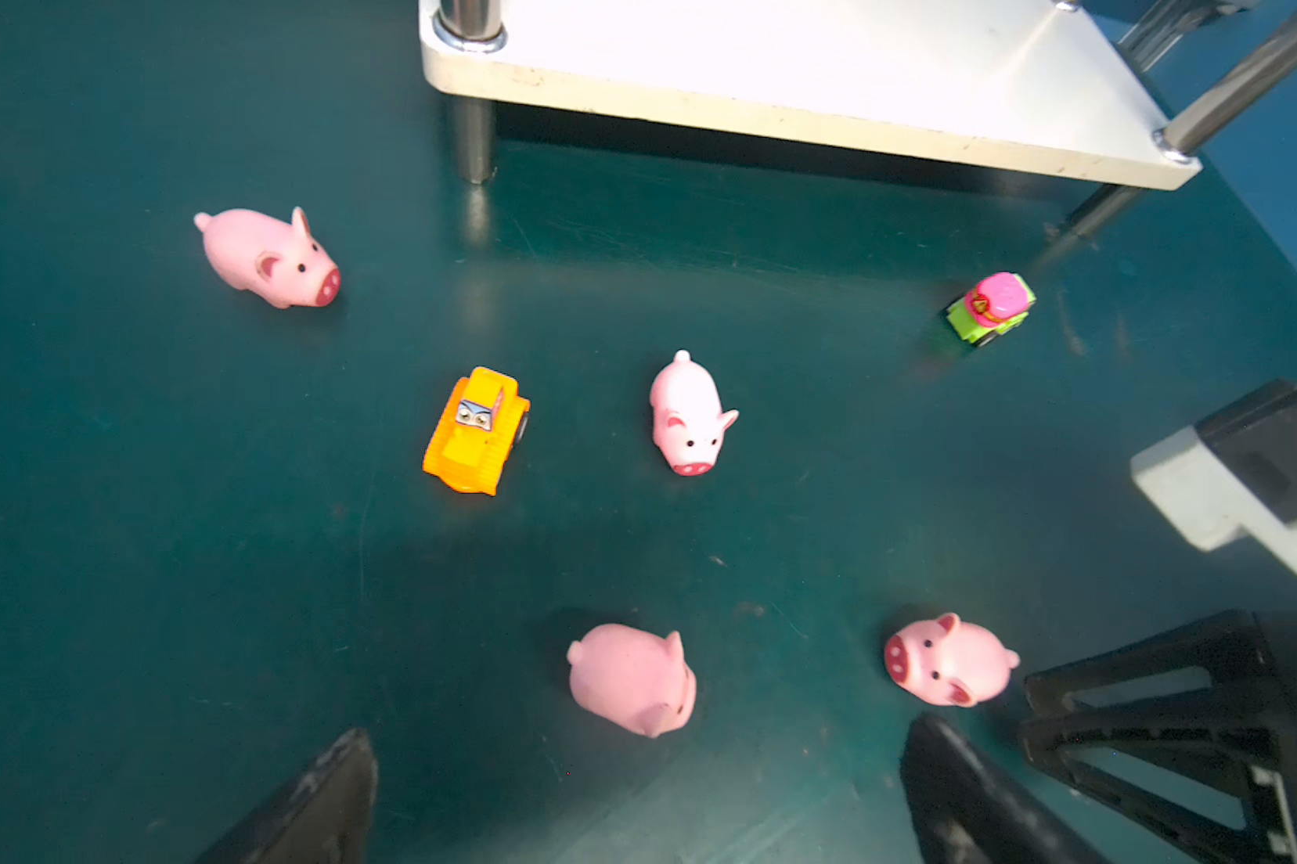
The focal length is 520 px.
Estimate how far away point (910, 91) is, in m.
0.296
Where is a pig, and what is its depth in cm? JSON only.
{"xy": [267, 255], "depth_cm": 20.3}
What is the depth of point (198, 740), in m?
0.161
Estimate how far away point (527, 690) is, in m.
0.189
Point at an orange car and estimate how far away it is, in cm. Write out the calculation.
Location: (481, 425)
Edges: (453, 488), (504, 376)
Apparent span = sqrt((504 - 453)^2 + (488 - 376)^2) = 123 px
Actual span: about 4.5 cm
Depth = focal length * actual span / apparent span = 520 * 4.5 / 123 = 19.0 cm
